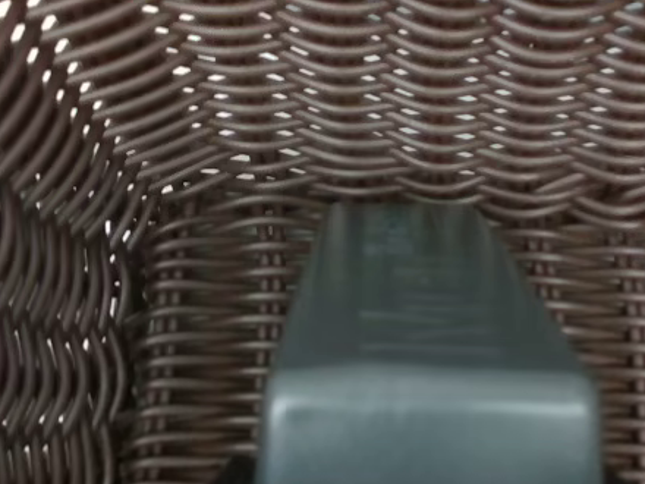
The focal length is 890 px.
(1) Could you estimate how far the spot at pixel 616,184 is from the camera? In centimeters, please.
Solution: The depth is 19.9 cm.
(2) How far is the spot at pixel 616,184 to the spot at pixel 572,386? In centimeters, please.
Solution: Estimated: 12.6 cm.
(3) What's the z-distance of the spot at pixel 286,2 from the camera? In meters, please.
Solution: Close to 0.166 m.
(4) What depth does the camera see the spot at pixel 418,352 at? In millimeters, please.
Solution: It's about 89 mm away.
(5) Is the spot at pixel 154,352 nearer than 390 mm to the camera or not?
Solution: Yep
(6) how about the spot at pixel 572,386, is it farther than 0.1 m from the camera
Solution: Nope
